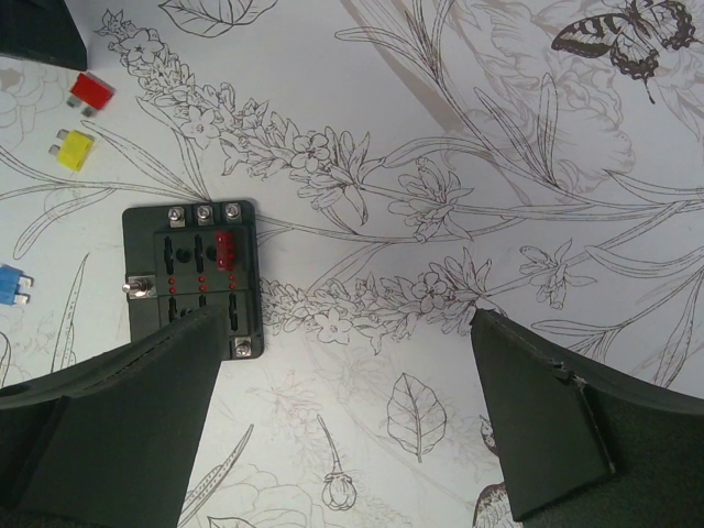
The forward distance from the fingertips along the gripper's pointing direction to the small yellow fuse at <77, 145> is 11.6 centimetres.
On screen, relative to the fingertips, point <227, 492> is lower.
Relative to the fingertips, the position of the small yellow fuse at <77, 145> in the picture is higher.
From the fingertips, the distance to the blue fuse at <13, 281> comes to 19.9 centimetres.
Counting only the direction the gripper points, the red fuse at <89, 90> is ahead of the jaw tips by 13.8 centimetres.
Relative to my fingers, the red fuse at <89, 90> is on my left.
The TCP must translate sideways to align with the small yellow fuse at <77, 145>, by 14.5 centimetres left.
